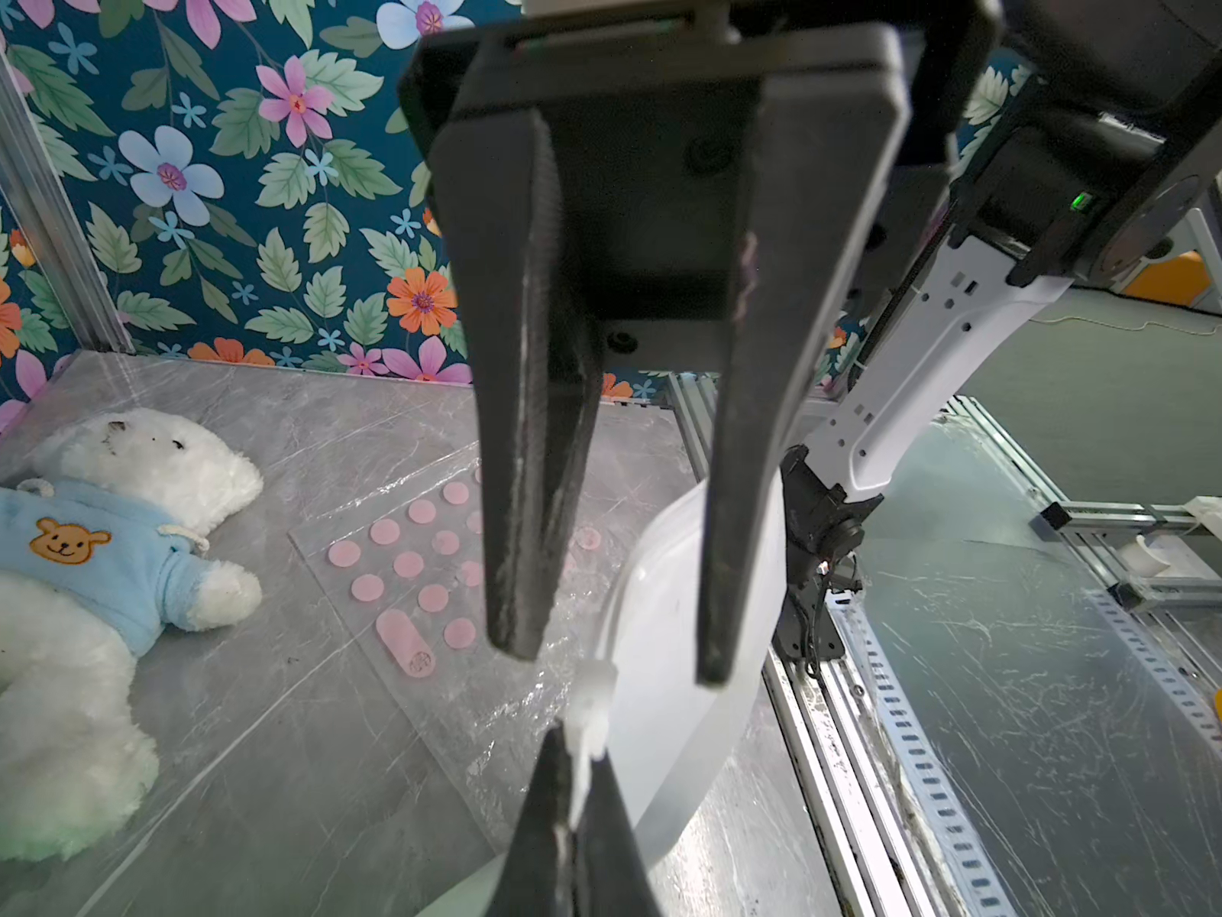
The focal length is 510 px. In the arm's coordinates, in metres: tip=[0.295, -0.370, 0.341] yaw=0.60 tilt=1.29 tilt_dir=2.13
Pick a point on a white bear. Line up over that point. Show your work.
White bear: pixel (69, 568)
Where the gripper would land: below the picture
Gap right in the picture ≈ -0.301 m
Gap up in the picture ≈ 0.162 m
Picture right, in the arm's axes = (cos(yaw), sin(yaw)) = (cos(0.60), sin(0.60)) = (0.825, 0.565)
Picture up, in the arm's axes = (-sin(yaw), cos(yaw)) = (-0.565, 0.825)
Move = gap right × picture right + gap up × picture up = -0.301 × (0.825, 0.565) + 0.162 × (-0.565, 0.825) = (-0.340, -0.036) m
New position = tip + move = (0.295, -0.370) + (-0.340, -0.036) = (-0.045, -0.406) m
Length of the move = √((-0.340)² + (-0.036)²) = 0.342 m
Lined up to begin with (within 0.02 m)? 0.342 ≥ 0.02, so no
